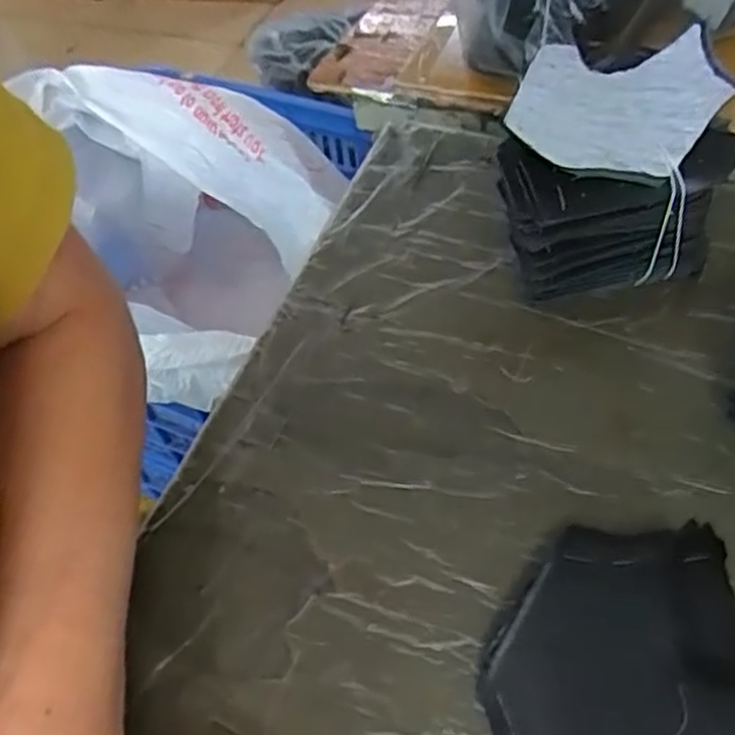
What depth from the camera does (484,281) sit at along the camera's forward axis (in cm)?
44.5

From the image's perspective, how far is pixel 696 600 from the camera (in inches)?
12.05

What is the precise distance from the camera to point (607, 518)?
344 millimetres

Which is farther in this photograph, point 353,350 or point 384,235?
point 384,235

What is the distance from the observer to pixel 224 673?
0.318m

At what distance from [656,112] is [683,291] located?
0.105 metres

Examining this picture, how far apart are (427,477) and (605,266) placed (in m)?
0.159

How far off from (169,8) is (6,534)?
7.862 feet

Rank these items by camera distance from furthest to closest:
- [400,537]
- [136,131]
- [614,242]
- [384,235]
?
1. [136,131]
2. [384,235]
3. [614,242]
4. [400,537]

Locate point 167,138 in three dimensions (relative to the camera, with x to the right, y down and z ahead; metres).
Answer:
(-0.233, -0.269, 0.895)

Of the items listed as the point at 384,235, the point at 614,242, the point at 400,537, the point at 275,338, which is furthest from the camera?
the point at 384,235

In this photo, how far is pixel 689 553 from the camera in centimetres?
32.3

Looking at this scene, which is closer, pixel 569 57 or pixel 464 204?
pixel 569 57

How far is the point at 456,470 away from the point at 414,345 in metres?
0.086

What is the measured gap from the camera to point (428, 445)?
38.0 cm

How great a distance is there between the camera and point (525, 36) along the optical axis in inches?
21.35

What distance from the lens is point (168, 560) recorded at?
13.85 inches

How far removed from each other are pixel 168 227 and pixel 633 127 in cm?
74.5

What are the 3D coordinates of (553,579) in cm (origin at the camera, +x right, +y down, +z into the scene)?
(8.5, 9.6, 31.2)

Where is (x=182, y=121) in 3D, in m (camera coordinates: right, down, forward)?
(-0.207, -0.276, 0.859)

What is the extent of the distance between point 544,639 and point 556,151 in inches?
9.18

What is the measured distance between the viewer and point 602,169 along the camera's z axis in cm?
35.6

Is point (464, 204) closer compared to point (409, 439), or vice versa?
point (409, 439)
